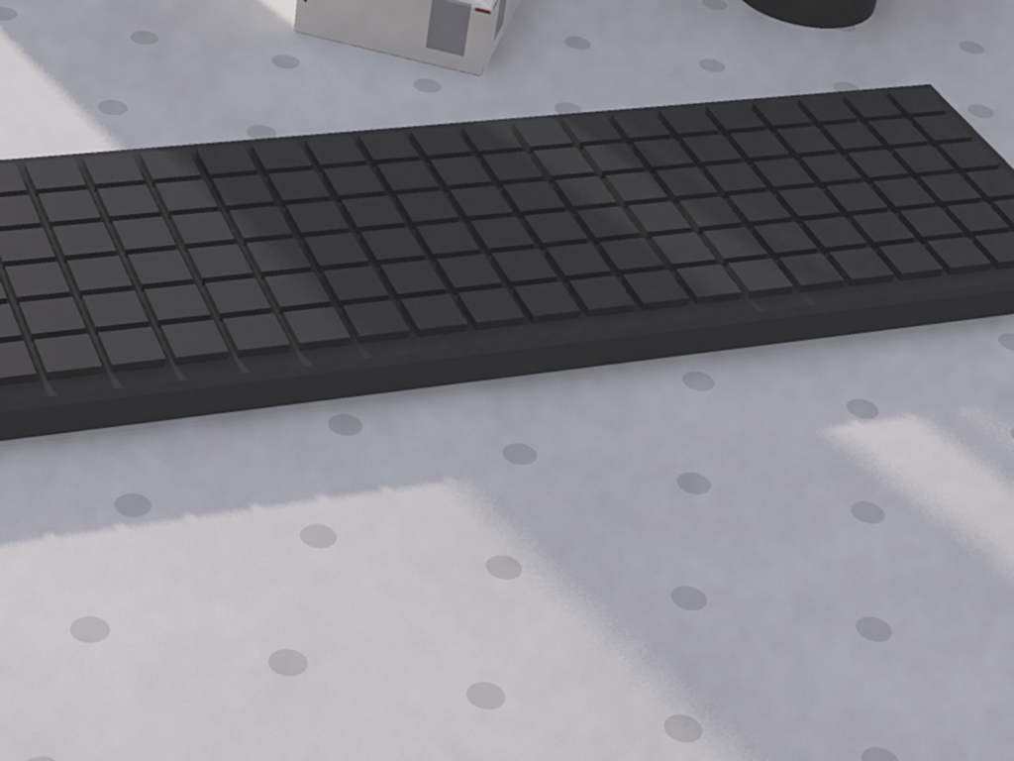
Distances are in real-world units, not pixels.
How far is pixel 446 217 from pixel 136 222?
0.330 ft

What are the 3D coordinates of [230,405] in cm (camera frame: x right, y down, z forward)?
(-8.1, 0.7, 71.5)

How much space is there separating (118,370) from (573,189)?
0.186m

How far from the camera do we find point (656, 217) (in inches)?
31.84

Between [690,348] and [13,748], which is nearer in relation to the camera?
[13,748]

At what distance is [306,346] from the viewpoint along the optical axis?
725 millimetres

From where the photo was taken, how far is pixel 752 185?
0.834 metres

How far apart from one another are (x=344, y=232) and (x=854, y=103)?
220 millimetres

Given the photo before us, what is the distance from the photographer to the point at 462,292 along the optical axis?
757 millimetres

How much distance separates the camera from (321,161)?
0.808 meters

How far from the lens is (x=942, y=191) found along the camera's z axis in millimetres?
849

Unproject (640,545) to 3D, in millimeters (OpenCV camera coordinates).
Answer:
(38, 47, 696)

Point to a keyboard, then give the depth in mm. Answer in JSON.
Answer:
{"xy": [484, 251], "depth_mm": 783}

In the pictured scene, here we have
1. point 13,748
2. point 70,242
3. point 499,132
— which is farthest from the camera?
point 499,132

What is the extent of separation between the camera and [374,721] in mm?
624

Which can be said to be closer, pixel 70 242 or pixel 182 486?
pixel 182 486

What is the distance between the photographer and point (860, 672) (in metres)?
0.666

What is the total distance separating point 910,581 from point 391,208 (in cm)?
21.1
